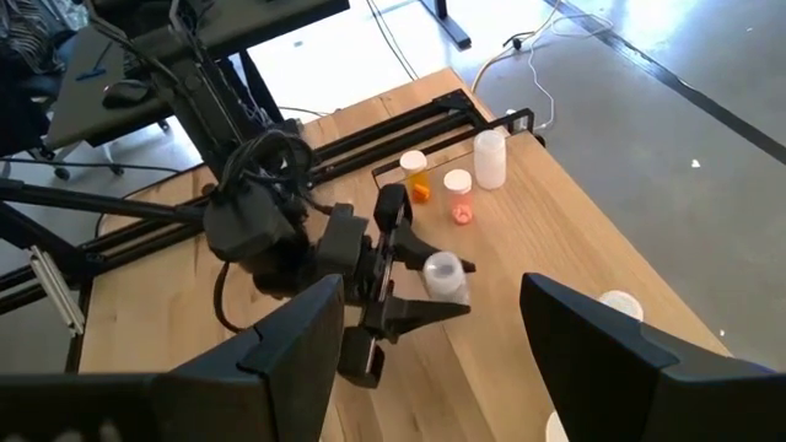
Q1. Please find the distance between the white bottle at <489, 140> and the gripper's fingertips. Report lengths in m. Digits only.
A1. 0.326

